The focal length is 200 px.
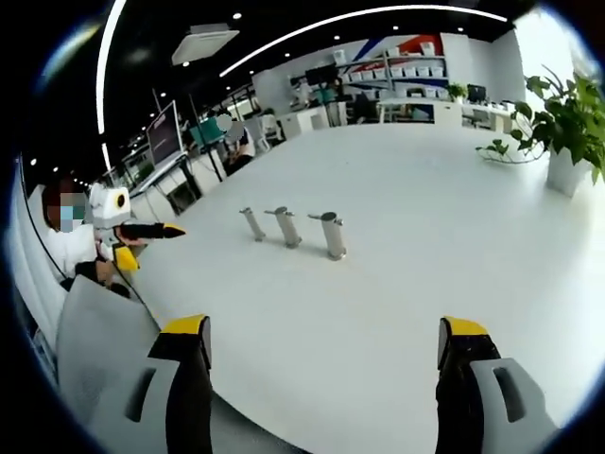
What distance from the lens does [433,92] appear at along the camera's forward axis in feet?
10.16

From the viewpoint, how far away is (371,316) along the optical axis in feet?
0.62

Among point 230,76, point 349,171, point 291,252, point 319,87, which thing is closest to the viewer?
point 291,252

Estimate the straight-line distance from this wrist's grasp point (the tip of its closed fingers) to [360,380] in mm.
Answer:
80

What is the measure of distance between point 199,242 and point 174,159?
472mm

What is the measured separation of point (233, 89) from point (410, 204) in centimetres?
634.7

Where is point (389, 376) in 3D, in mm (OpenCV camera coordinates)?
(66, 128, 133)

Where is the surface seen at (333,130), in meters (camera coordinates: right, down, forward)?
(0.099, -0.531, 0.965)

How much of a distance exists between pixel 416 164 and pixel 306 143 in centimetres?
55.2

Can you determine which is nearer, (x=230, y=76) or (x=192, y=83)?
(x=192, y=83)

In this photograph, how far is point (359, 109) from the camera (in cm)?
363.8

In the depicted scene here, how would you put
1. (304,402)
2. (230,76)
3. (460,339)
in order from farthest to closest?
(230,76), (304,402), (460,339)

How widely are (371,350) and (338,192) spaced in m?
0.32

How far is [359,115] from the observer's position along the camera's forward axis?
3.67m

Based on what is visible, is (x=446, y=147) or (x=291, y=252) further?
(x=446, y=147)

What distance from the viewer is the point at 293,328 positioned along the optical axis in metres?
0.20

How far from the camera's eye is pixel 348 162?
539mm

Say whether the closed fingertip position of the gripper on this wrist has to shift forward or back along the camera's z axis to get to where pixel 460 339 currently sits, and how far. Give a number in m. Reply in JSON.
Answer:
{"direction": "back", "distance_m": 0.061}

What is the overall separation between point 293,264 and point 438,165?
41.9cm

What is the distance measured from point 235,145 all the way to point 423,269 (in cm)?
243.0

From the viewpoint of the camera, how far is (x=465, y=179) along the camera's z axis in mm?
339

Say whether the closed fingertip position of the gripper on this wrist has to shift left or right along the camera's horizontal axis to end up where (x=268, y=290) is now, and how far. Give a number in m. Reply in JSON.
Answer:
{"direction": "left", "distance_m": 0.063}

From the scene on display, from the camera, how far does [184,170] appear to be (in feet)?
2.67

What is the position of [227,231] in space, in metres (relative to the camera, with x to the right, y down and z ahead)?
(-0.185, -0.001, 0.399)

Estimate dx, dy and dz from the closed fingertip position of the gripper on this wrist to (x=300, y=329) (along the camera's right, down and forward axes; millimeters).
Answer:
(-19, 43, 70)

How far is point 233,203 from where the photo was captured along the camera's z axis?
506 millimetres

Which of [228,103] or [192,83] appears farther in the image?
[228,103]
